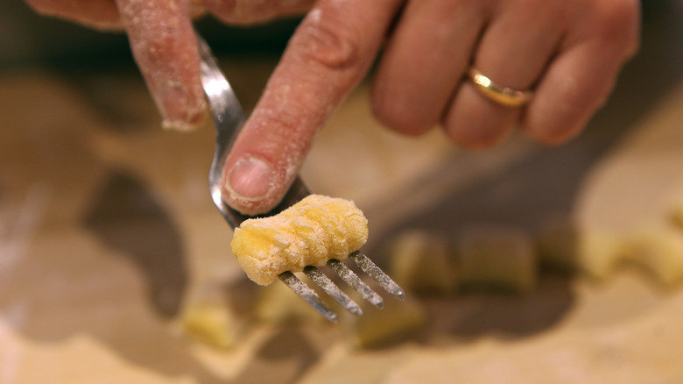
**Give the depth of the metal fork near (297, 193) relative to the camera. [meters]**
0.259

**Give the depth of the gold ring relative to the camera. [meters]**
0.289

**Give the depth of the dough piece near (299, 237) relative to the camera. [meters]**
0.233

